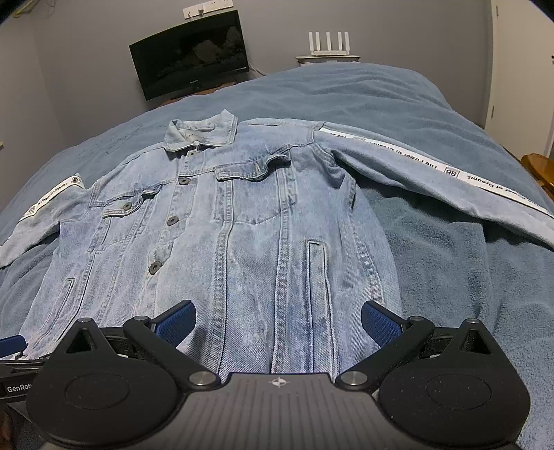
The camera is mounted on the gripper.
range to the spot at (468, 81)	5.3ft.
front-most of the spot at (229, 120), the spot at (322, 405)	The spot at (322, 405).
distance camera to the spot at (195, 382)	0.2ft.
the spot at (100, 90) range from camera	5.2ft.
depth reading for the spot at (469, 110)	5.9ft.
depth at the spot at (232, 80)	5.5ft.
